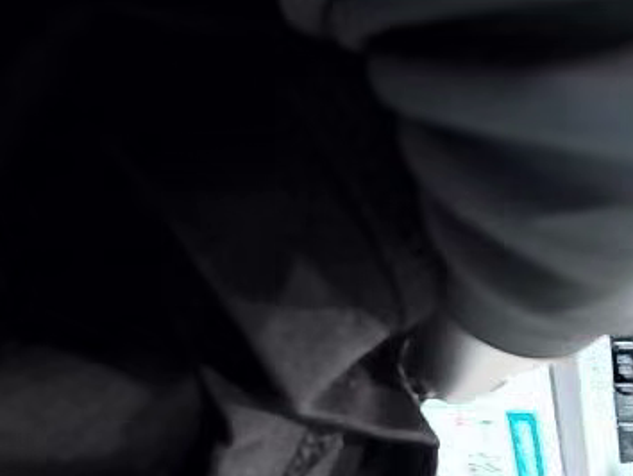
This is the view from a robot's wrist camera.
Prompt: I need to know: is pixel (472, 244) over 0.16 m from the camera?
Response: No.

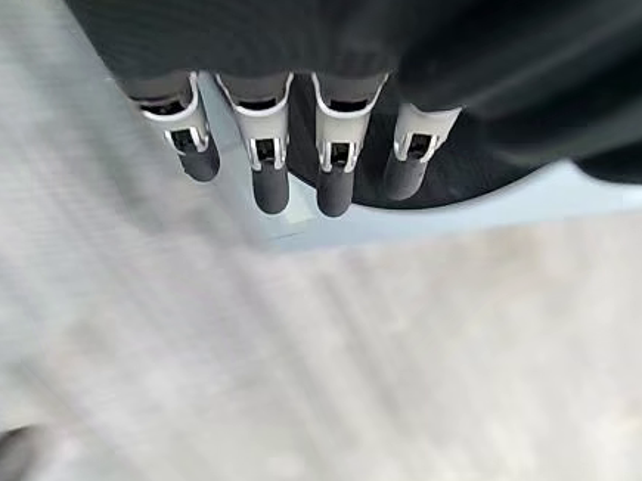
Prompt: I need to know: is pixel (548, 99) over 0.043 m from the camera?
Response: Yes.

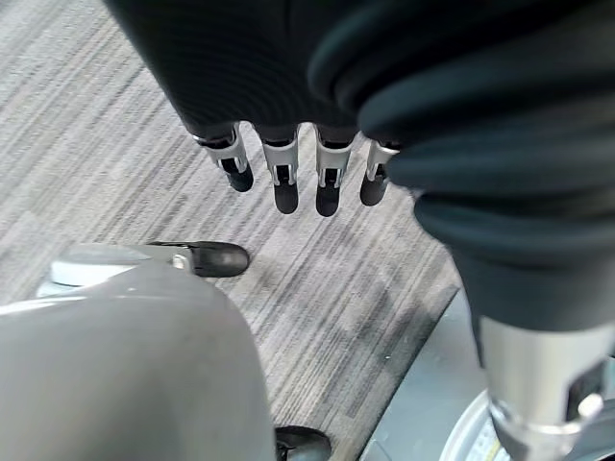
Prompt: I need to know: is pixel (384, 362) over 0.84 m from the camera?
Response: No.

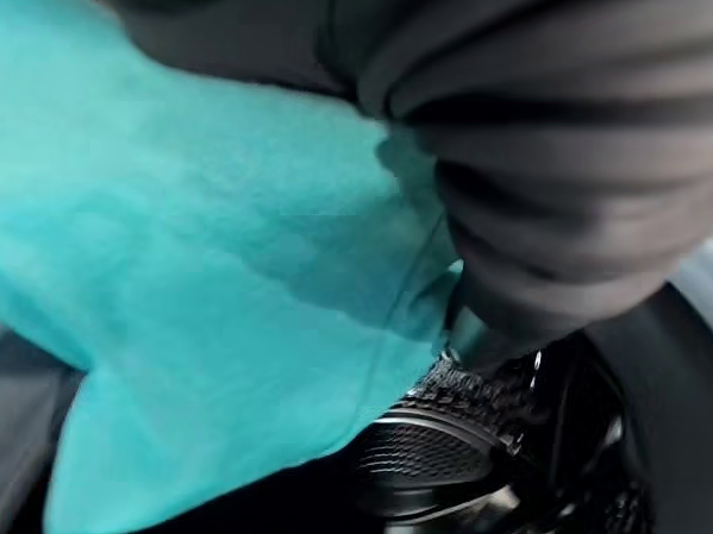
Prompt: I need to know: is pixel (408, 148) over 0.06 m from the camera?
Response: Yes.

